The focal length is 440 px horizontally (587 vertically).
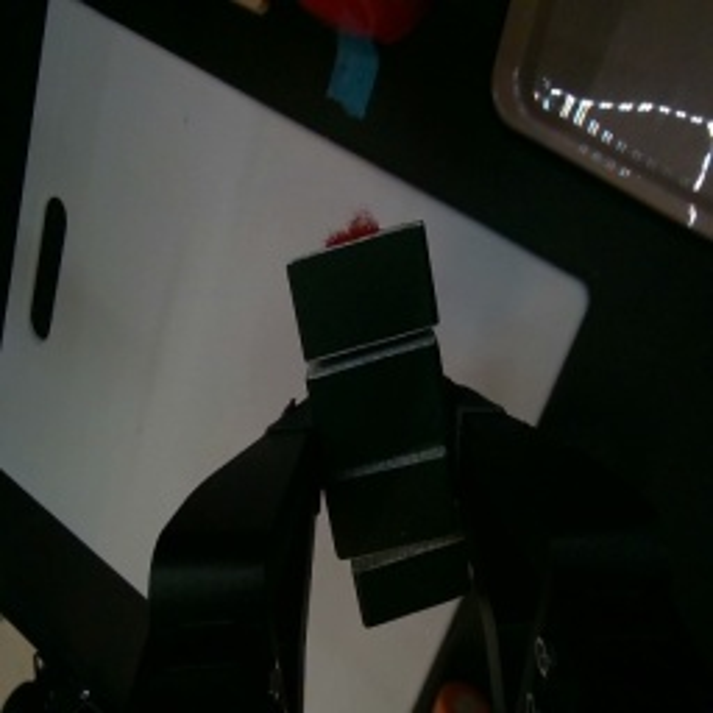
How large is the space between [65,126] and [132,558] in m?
0.246

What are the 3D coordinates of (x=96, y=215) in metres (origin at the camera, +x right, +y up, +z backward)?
(-0.190, 0.076, -0.311)

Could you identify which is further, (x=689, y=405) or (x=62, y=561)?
(x=62, y=561)

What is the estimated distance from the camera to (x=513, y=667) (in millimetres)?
99

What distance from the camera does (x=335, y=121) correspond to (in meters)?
0.246

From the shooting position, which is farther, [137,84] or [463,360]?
[137,84]

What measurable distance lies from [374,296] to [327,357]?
17 mm

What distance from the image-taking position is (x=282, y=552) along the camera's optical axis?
82 millimetres

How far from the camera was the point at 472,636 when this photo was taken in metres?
0.256

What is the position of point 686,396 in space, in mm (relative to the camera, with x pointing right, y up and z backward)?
(157, -14, -207)

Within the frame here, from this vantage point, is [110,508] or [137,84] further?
[110,508]

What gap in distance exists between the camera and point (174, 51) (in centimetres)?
27.5

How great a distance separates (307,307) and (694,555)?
8.80 inches

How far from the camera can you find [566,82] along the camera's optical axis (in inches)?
8.11

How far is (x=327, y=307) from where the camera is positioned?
4.25 inches

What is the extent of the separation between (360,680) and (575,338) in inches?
8.22

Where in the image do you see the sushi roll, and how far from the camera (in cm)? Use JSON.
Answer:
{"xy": [363, 302], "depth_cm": 10.8}

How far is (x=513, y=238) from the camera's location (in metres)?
0.223
